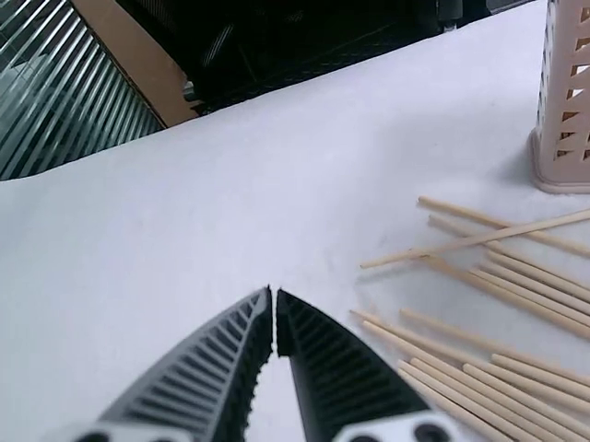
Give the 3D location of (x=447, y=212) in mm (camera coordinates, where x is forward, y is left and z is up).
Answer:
(279, -107, 3)

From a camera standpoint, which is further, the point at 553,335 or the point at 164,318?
the point at 164,318

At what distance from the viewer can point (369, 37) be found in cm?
68.3

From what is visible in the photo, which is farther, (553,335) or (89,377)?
(89,377)

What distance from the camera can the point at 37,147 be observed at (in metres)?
0.729

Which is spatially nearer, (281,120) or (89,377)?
(89,377)

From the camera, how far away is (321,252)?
12.00 inches

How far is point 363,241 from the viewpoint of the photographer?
296 millimetres

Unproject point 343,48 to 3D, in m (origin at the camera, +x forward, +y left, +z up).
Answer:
(0.696, -0.095, 0.279)

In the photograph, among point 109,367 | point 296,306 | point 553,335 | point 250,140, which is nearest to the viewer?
point 296,306

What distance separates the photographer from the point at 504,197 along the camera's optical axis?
0.275 metres

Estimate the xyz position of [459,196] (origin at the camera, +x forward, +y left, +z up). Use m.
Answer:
(0.288, -0.119, 0.014)

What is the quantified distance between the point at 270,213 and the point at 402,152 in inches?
4.66

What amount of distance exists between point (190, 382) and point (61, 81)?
861 mm

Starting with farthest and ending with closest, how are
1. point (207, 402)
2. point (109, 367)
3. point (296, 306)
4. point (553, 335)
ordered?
point (109, 367), point (553, 335), point (296, 306), point (207, 402)

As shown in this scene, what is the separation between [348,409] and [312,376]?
0.014 m

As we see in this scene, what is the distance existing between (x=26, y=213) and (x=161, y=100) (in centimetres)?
52.5

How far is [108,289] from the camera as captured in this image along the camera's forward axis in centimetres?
36.5

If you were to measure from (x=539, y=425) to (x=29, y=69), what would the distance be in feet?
2.810

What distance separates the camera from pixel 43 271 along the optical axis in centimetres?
41.5

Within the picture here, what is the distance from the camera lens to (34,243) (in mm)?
449

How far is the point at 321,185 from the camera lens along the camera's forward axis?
34.9 cm

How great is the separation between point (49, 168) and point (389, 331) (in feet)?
2.300
